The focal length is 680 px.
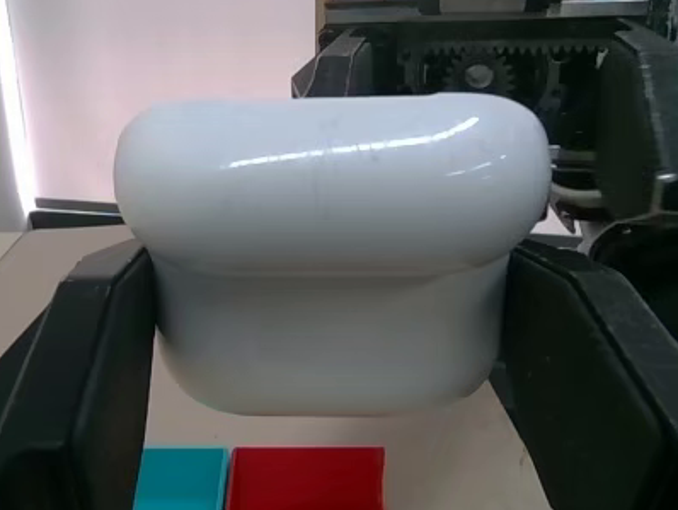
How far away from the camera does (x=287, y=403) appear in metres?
0.099

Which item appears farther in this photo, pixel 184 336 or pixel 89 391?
pixel 184 336

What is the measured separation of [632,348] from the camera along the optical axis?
70 mm

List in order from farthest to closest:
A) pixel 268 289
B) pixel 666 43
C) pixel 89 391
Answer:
pixel 666 43 > pixel 268 289 > pixel 89 391

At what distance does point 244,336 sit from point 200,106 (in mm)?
32

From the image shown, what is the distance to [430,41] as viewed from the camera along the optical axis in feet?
0.544

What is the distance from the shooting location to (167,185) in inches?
3.10

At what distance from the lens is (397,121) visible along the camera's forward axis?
0.082m

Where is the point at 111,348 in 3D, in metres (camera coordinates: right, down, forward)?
(-0.025, 0.010, 0.072)

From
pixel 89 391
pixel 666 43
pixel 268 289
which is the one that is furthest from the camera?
pixel 666 43

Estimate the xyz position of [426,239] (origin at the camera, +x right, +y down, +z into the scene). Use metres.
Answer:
(0.010, -0.002, 0.081)

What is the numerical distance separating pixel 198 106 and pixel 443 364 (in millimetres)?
49

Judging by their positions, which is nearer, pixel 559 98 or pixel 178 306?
pixel 178 306

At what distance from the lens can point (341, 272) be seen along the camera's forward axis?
0.086 meters

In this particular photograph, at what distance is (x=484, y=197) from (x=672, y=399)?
0.028 meters

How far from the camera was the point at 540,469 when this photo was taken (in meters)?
0.086

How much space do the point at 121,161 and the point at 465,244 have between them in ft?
0.144

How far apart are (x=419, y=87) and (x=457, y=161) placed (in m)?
0.097

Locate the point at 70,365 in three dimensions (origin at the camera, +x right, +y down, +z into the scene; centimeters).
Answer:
(-2.7, 1.1, 6.6)

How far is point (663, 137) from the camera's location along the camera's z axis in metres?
0.111

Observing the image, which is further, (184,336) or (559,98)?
(559,98)

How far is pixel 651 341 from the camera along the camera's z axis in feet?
0.235

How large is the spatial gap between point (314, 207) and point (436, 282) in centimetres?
2.1
